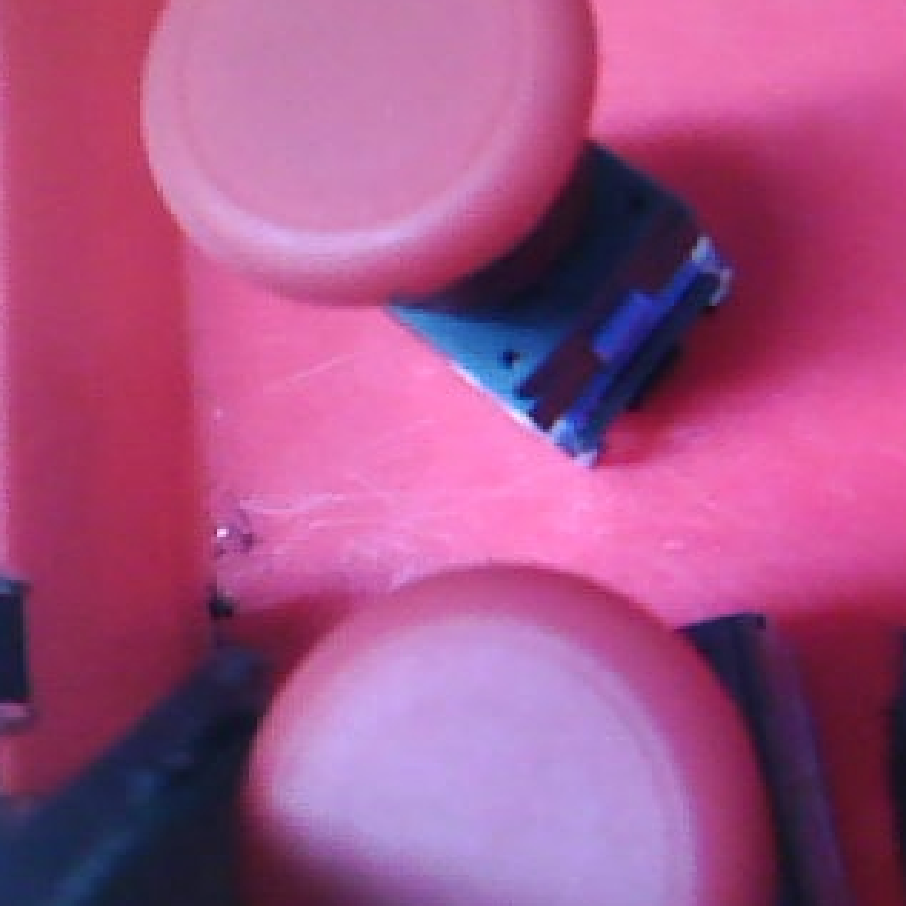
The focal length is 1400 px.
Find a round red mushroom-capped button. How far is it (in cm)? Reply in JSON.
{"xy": [370, 70], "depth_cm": 11.4}
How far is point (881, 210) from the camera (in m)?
0.183
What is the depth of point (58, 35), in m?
0.191
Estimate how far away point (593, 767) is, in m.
0.087
